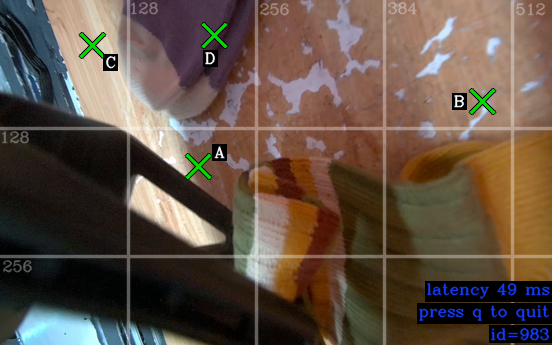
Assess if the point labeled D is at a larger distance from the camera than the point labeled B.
Yep.
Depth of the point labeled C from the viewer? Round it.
6in.
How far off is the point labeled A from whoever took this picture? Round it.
5in.
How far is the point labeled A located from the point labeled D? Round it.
3in.
